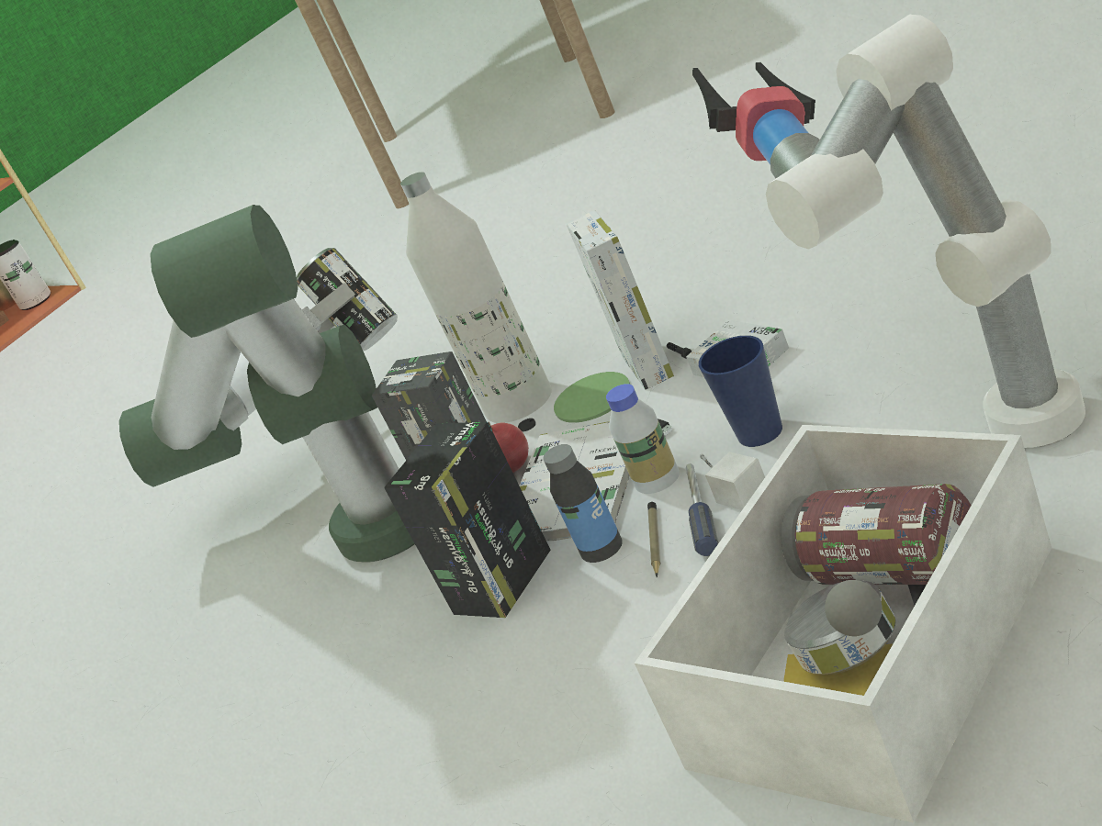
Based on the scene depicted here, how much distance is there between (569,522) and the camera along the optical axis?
4.758ft

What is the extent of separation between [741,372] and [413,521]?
356 millimetres

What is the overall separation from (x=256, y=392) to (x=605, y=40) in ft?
5.076

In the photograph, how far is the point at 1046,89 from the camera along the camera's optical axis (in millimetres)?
1957

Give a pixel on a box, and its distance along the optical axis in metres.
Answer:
[620,298], 1.653 metres

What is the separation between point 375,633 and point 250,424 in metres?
0.614

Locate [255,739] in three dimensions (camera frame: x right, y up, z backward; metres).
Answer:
(-0.288, -0.318, -1.444)

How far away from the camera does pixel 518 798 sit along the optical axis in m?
1.238

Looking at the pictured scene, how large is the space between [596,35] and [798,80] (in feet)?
2.301

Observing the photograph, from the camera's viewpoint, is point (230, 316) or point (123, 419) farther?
point (123, 419)

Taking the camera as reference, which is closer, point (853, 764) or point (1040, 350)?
point (853, 764)

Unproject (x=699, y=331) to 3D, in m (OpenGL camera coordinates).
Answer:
(0.178, 0.097, -1.775)

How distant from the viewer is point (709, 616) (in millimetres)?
1197

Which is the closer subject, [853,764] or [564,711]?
[853,764]

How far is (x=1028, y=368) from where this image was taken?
1328mm

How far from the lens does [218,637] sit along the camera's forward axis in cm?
162.3

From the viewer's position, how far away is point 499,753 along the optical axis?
1.293 metres

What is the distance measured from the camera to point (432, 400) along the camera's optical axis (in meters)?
1.508

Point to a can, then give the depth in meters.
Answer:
(829, 643), 1.148 meters
